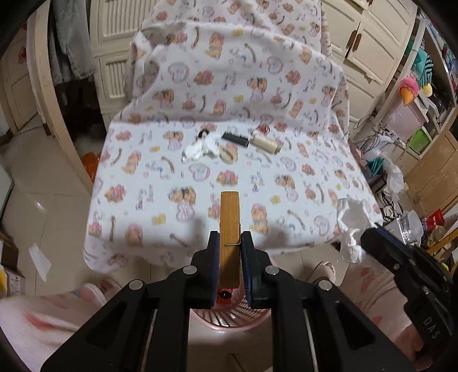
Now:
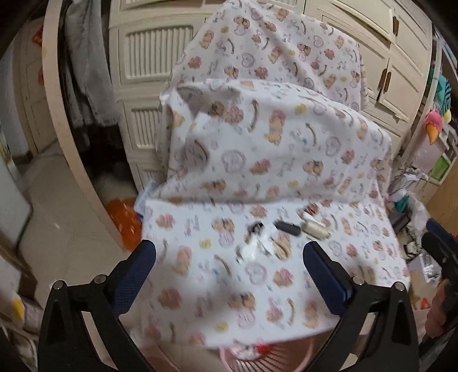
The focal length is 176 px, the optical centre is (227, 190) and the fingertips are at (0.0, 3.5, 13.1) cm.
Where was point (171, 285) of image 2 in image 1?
[119, 182]
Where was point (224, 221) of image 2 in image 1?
[175, 133]
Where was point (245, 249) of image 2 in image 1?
[190, 149]
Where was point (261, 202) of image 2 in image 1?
[213, 120]
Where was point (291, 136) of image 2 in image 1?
[230, 53]
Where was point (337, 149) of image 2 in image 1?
[280, 68]
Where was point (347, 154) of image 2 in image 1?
[292, 74]
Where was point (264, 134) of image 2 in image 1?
[205, 50]
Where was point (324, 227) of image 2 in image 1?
[274, 140]
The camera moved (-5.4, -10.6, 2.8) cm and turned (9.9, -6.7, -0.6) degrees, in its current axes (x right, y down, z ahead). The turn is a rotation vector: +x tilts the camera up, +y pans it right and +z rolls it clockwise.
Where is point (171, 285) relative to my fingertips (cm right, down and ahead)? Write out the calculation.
Match in image 1: (119, 182)
Lens distortion: too large to triangulate
Depth ≈ 21.1 cm
Right of the camera ≈ -7.9 cm
Down from the camera ≈ 13.1 cm
Offset = (right, down, depth) - fingertips = (-7.9, 13.1, 21.1) - (0.0, 3.5, 13.1) = (-7.9, 9.6, 8.0) cm
Would closing now pinch that exact spot? no
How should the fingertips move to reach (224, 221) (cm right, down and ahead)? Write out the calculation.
Match in image 1: (175, 133)
Lens distortion: too large to triangulate
Depth ≈ 29.9 cm
Right of the camera = (x - centre x) × depth / focal length = (224 - 227) × 29.9 / 176 = -0.5 cm
Down from the camera = (y - centre y) × depth / focal length = (221 - 190) × 29.9 / 176 = 5.3 cm
Offset = (right, down, depth) - fingertips = (-0.5, 5.3, 29.9) - (0.0, 3.5, 13.1) = (-0.5, 1.8, 16.8) cm
Would closing now pinch that exact spot? no
